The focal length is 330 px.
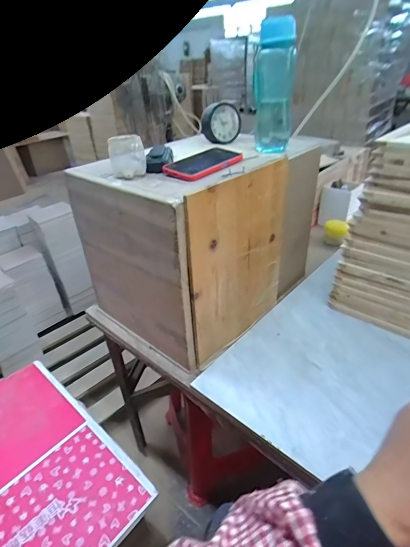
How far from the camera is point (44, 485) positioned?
76.1cm

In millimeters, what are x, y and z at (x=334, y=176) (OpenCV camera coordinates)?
(483, -361, 1235)

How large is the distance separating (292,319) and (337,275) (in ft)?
0.480

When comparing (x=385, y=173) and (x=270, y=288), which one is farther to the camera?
(x=270, y=288)

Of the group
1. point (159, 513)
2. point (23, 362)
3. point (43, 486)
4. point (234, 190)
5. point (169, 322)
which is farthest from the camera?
point (23, 362)

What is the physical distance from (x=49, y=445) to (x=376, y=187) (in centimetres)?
96.8

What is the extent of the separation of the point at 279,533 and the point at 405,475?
9.7cm

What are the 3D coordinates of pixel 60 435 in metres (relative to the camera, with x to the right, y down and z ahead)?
(-0.378, 0.425, 0.864)

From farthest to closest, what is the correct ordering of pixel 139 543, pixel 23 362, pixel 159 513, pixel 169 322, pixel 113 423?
pixel 23 362 > pixel 113 423 > pixel 159 513 > pixel 139 543 > pixel 169 322

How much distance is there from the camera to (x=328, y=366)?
0.657m

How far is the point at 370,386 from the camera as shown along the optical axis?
61.5cm

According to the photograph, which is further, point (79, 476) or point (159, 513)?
point (159, 513)

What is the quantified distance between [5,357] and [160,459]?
788 millimetres

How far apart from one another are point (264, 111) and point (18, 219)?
1.458m

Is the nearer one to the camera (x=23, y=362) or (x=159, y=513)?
(x=159, y=513)

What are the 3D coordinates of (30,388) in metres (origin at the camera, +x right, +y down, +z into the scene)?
(-0.521, 0.342, 0.984)

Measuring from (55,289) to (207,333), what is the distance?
49.74 inches

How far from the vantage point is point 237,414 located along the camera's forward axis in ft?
1.917

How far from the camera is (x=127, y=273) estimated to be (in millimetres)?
680

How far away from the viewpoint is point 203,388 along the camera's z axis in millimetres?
638

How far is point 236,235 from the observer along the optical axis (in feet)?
1.997

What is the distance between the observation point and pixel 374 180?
63.3 centimetres

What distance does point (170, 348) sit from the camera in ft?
2.279
